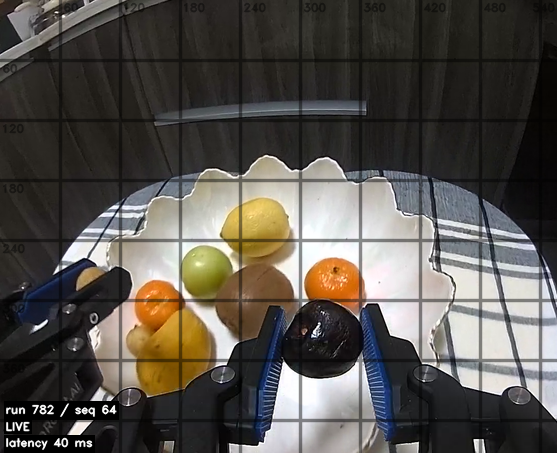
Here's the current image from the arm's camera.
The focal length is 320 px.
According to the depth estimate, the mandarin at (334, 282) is 23.5 cm from the camera.
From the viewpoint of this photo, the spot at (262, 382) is 7.9 cm away.
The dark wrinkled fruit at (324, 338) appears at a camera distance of 10.3 cm.
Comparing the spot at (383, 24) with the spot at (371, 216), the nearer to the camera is the spot at (371, 216).
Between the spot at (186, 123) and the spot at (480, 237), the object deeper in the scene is the spot at (186, 123).
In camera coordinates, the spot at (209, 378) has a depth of 7.8 cm.
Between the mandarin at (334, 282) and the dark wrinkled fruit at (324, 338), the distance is 13.5 cm.
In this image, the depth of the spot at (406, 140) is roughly 72.3 cm.
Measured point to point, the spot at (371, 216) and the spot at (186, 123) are 69.8 cm apart.
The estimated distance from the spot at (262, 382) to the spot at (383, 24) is 69.1 cm.
